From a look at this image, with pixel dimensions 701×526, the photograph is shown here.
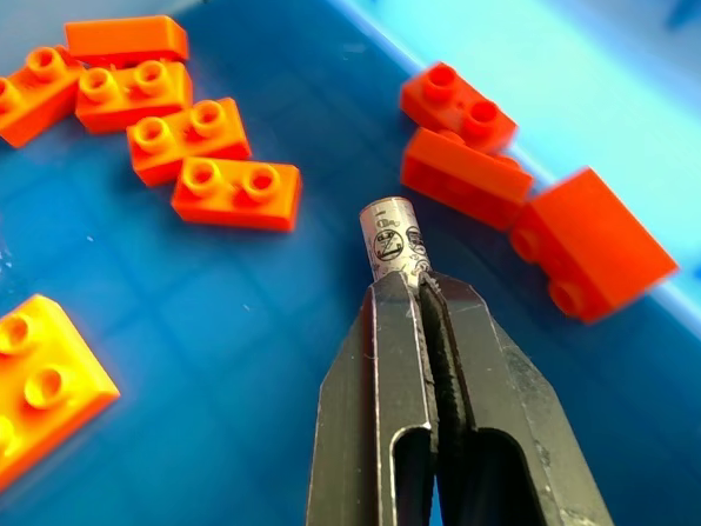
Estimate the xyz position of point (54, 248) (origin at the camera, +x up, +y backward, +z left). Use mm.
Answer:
(4, -128, 84)

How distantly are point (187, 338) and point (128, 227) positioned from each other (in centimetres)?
3.9

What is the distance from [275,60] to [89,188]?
0.071 m

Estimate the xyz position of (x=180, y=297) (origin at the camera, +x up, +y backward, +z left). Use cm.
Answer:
(-0.9, -12.2, 4.5)

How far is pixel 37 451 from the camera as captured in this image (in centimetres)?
10.2

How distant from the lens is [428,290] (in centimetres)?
9.1

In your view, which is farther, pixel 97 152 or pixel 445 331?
pixel 97 152

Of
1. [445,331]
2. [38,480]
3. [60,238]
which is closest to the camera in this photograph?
[445,331]

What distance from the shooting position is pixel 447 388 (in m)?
0.066

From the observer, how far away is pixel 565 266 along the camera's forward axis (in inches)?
4.42

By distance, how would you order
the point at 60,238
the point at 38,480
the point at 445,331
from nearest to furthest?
the point at 445,331 < the point at 38,480 < the point at 60,238

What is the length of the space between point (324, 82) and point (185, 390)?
100 millimetres

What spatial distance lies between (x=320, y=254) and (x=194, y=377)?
0.045 m

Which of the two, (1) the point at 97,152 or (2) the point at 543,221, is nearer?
(2) the point at 543,221

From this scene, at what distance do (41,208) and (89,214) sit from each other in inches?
0.60

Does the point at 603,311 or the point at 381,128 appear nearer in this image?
the point at 603,311

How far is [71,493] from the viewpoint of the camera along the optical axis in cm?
10.4

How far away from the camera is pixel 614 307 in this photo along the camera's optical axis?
0.340ft

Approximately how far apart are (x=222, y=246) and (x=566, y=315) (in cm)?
9.2

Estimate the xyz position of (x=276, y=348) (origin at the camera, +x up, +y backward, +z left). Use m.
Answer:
(-0.022, -0.117, 0.019)

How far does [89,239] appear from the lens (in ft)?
0.425

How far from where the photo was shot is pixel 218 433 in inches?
4.32

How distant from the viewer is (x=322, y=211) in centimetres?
13.1
